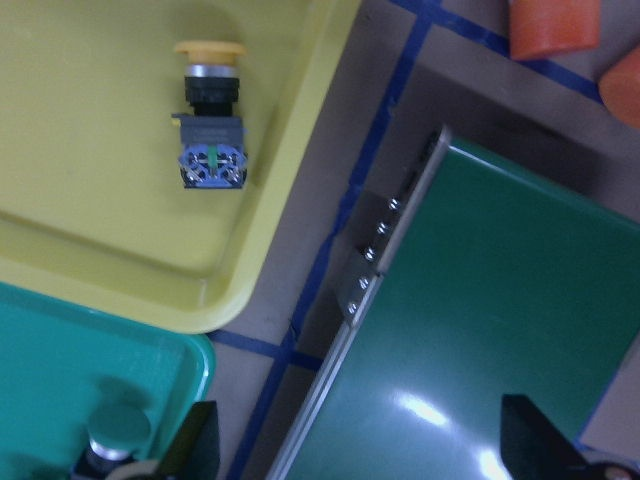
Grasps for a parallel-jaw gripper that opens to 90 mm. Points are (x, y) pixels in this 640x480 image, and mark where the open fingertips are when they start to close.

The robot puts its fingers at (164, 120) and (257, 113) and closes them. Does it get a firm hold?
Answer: Yes

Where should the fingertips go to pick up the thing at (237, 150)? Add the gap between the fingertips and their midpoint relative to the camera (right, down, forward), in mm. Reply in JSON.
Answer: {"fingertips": [[159, 117], [264, 121]], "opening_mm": 60, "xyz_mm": [-63, -69, 267]}

